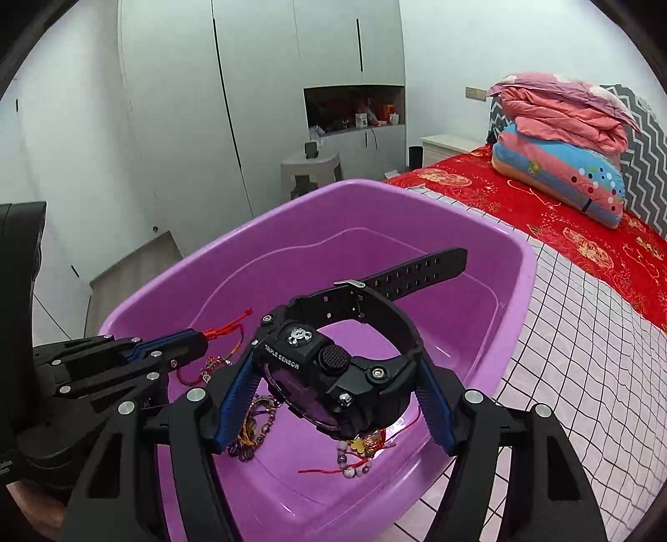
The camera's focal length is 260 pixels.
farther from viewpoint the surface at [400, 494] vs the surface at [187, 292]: the surface at [187, 292]
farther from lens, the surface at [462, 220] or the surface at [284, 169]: the surface at [284, 169]
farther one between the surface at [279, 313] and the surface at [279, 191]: the surface at [279, 191]
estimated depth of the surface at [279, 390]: 4.0 inches
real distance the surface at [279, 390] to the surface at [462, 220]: 9.0 inches
